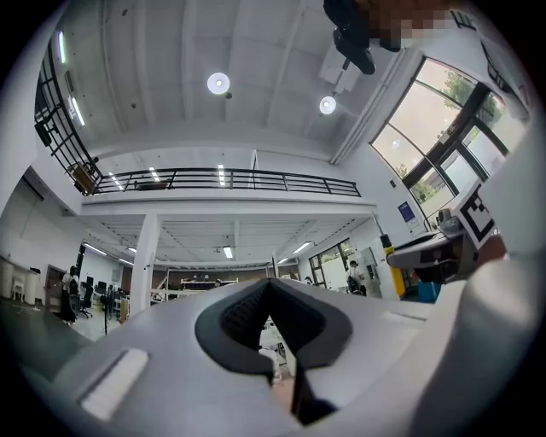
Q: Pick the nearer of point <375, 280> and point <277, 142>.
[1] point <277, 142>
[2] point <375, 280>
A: [2]
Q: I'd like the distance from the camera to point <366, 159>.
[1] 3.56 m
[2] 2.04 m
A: [1]
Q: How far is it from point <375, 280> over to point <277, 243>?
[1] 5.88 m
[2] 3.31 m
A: [2]
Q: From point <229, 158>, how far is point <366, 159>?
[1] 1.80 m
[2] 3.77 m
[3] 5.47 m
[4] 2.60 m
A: [3]
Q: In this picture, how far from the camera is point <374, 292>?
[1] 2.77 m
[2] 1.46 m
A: [1]
